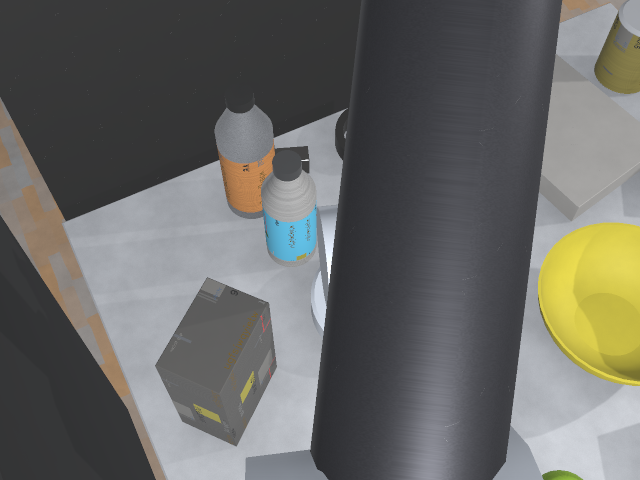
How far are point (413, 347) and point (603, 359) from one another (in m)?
0.64

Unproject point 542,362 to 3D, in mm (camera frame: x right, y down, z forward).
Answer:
(245, 135, 867)

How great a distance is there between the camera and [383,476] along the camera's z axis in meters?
0.30

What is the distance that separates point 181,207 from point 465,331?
71.3 cm

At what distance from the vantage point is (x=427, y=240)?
11.53 inches

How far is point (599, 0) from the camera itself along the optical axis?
2.08 meters

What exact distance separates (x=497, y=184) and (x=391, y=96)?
0.171 ft

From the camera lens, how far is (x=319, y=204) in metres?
0.97

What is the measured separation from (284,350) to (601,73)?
0.57 metres

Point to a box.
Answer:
(220, 360)

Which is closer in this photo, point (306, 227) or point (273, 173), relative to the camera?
point (273, 173)

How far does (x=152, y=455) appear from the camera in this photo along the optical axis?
1.47 m

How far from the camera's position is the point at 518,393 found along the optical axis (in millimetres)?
849

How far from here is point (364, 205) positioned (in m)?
0.31

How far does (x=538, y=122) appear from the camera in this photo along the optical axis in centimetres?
30.6

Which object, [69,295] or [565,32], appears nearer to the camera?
[565,32]

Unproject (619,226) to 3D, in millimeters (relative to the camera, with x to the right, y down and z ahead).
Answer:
(335, -15, 879)

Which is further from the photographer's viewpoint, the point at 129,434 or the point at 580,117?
the point at 129,434
